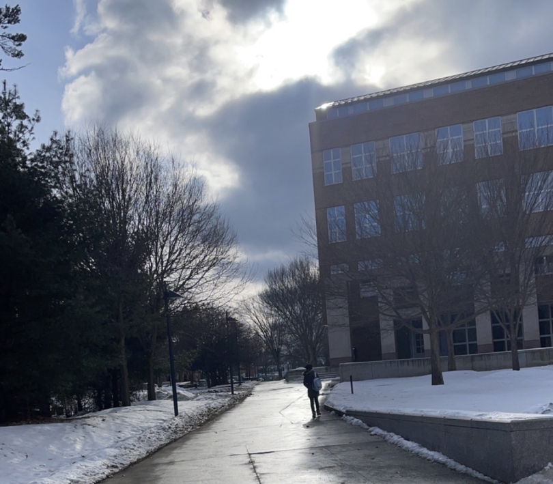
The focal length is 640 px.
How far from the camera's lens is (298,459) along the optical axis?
39.4 feet

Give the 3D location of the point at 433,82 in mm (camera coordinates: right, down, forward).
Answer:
(12871, -13067, 52500)

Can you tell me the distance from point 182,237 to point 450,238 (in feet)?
38.8

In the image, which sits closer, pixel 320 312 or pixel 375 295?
pixel 375 295

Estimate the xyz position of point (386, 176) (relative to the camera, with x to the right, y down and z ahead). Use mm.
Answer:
(4216, -2506, 24438)

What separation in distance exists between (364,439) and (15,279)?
10158mm

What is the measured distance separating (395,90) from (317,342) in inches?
1017

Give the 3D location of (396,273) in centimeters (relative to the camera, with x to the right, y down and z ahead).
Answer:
(452, 118, 2398)

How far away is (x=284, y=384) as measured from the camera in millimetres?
52625

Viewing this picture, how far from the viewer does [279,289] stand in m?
63.6

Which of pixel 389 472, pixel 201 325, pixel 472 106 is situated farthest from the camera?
pixel 472 106

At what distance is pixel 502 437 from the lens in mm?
8641

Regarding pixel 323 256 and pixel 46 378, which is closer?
pixel 46 378

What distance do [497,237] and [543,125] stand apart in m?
26.7

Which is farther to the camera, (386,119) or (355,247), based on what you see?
(386,119)

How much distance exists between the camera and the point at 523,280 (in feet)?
86.9

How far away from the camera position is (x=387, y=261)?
2384 cm

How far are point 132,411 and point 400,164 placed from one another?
13510 mm

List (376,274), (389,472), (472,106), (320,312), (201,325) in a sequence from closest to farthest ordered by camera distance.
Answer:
(389,472) → (376,274) → (201,325) → (472,106) → (320,312)

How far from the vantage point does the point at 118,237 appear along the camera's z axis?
25.9m

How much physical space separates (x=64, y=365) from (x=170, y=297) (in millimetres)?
5397

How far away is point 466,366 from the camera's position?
3466 centimetres

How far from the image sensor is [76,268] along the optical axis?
71.3 ft
